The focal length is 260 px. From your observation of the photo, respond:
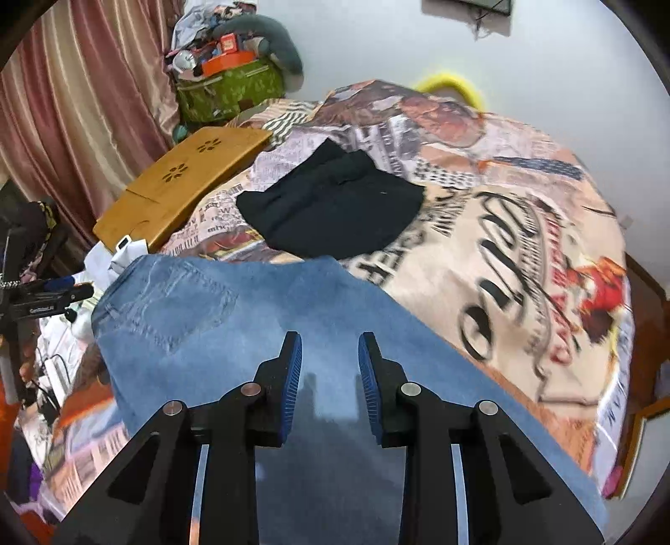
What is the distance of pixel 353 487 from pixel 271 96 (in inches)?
68.09

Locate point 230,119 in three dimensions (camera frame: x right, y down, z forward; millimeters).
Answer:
(-555, -911, 1212)

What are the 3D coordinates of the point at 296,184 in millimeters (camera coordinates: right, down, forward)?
(-54, -165, 435)

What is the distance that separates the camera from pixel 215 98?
43.26 inches

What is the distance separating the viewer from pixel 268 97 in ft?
4.131

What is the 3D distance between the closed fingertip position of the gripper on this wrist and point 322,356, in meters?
0.070

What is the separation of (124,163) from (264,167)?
4.329 feet

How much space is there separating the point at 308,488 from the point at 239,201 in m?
0.428

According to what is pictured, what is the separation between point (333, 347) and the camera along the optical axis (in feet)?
0.653

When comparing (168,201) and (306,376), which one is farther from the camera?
(168,201)

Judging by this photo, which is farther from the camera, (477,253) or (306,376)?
(477,253)

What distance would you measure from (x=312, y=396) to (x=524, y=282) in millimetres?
258

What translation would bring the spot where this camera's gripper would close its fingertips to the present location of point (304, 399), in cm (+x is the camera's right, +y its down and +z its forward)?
(-1.8, 5.0, 4.2)

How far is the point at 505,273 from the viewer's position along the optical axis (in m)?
0.237

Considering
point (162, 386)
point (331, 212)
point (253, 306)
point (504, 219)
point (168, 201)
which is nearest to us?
point (162, 386)

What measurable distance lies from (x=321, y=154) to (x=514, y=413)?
49.5 cm

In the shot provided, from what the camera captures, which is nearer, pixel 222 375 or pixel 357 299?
pixel 222 375

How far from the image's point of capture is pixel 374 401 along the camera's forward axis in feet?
0.261

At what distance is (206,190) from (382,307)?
1.645 feet

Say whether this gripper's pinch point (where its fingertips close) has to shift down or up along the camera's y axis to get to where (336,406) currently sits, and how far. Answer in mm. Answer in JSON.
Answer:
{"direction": "down", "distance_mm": 55}

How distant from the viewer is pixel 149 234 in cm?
45.4

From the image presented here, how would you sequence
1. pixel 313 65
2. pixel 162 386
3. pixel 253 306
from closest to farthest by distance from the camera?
pixel 162 386
pixel 253 306
pixel 313 65

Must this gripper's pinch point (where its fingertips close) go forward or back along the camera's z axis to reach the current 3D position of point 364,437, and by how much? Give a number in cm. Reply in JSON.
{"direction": "forward", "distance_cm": 2.3}

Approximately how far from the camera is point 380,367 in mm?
90

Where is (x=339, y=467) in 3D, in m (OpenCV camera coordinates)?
(0.008, 0.123, 0.136)

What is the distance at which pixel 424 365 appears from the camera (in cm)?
19.1

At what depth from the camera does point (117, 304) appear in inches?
11.18
